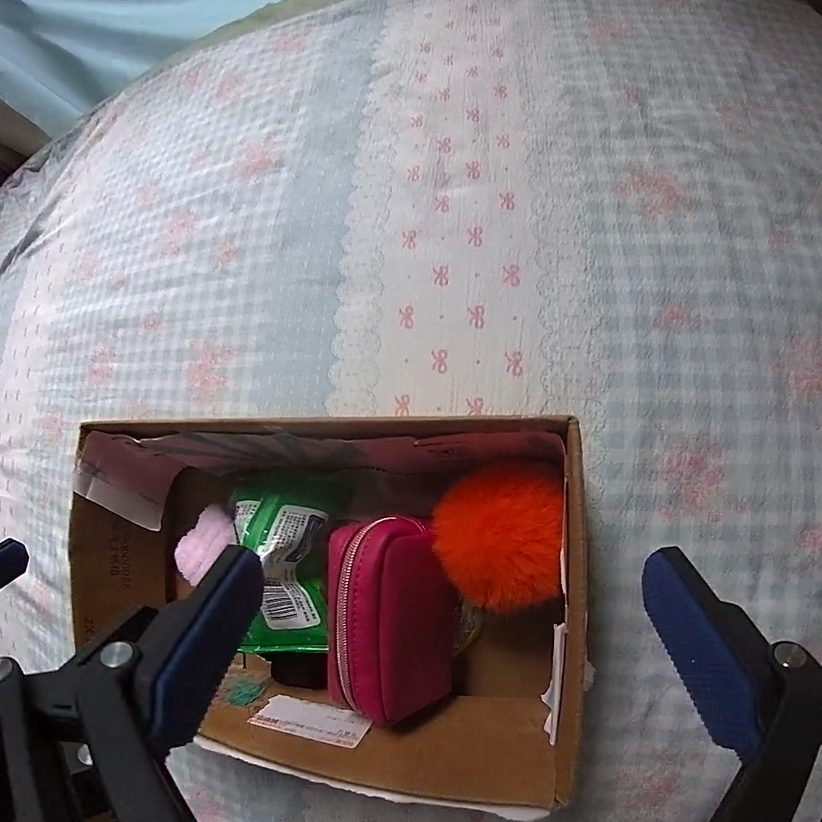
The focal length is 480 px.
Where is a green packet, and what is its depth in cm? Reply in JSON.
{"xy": [284, 512], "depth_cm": 25.3}
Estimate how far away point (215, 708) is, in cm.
21.6
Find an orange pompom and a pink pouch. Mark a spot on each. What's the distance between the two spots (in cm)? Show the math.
Orange pompom: at (497, 522), depth: about 20.5 cm
Pink pouch: at (392, 600), depth: about 20.0 cm
Difference across the image: about 5.7 cm
Depth difference = 20.5 - 20.0 = 0.5 cm
Total distance = sqrt(difference across the image^2 + depth difference^2) = sqrt(5.7^2 + 0.5^2) = 5.7 cm
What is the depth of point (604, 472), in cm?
26.8
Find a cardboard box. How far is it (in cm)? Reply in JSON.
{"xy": [493, 748], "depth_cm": 19.1}
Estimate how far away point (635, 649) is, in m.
0.241
